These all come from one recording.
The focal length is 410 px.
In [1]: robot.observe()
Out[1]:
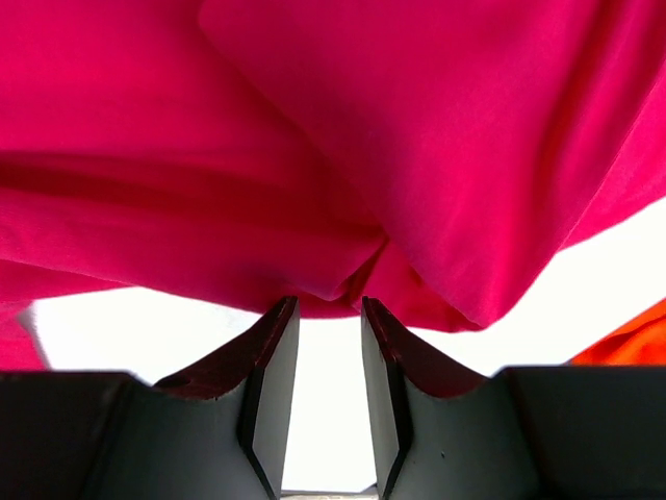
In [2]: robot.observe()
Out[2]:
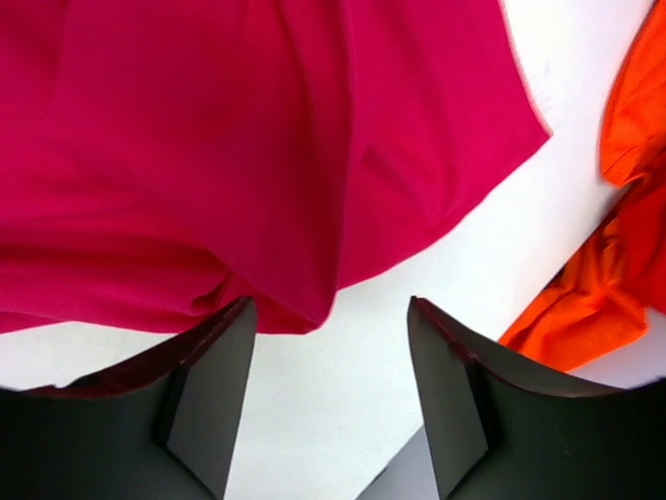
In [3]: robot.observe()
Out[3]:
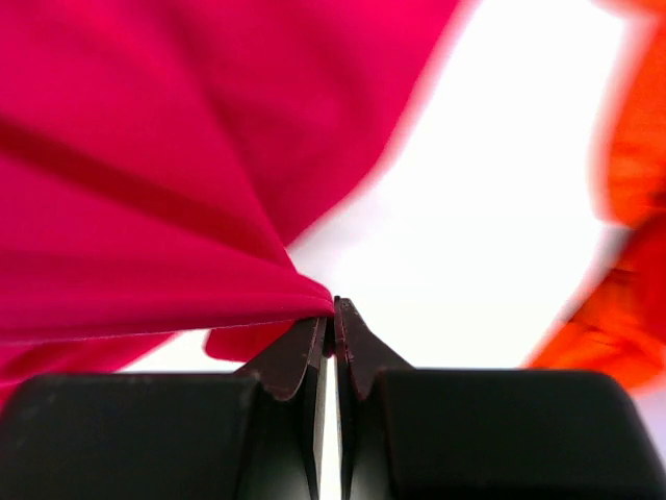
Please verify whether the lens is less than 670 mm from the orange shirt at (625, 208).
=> Yes.
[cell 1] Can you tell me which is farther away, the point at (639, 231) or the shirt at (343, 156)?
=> The point at (639, 231).
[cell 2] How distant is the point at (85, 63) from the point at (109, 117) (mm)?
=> 20 mm.
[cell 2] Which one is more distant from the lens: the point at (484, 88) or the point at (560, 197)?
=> The point at (560, 197).
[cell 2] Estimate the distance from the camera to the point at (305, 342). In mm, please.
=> 292 mm.
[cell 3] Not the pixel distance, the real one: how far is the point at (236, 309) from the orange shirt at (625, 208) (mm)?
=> 280 mm.
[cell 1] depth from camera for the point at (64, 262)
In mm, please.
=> 124 mm.
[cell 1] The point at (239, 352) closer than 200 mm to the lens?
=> Yes.
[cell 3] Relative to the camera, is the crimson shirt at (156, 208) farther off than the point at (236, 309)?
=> Yes.
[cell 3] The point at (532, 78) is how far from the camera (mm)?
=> 211 mm.
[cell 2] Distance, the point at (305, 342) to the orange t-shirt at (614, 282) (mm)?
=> 280 mm.
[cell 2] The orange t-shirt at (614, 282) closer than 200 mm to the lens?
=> No.
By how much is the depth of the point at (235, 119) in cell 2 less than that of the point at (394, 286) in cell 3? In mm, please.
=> 74 mm.
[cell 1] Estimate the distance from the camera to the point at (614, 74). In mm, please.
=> 114 mm.
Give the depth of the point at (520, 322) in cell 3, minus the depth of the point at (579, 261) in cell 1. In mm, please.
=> 74 mm.
